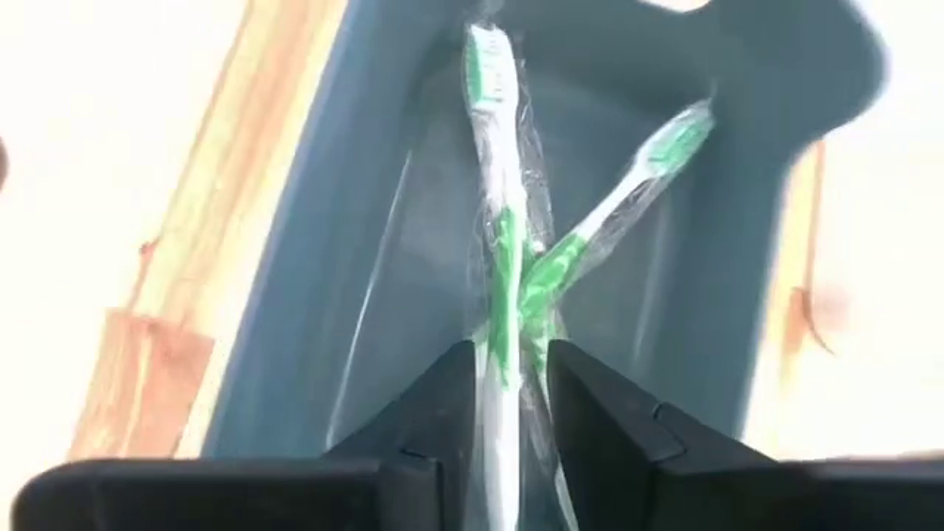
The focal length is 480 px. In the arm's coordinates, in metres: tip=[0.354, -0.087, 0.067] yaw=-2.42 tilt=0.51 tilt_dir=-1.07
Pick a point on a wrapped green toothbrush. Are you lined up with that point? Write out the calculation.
Wrapped green toothbrush: pixel (490, 133)
Spot straight below the gripper: (489, 349)
Gap right in the picture: about 0.001 m
Gap up in the picture: about 0.074 m
Picture right, in the arm's axes = (cos(yaw), sin(yaw)) = (cos(-2.42), sin(-2.42)) = (-0.751, -0.661)
Picture up, in the arm's axes = (-sin(yaw), cos(yaw)) = (0.661, -0.751)
Move = gap right * picture right + gap up * picture up = 0.001 * (-0.751, -0.661) + 0.074 * (0.661, -0.751) = (0.048, -0.056) m
New position = tip + move = (0.354, -0.087) + (0.048, -0.056) = (0.402, -0.143) m
Length of the move = sqrt(0.048^2 + (-0.056)^2) = 0.074 m
Lined up (within 0.02 m)? 0.074 >= 0.02, so no
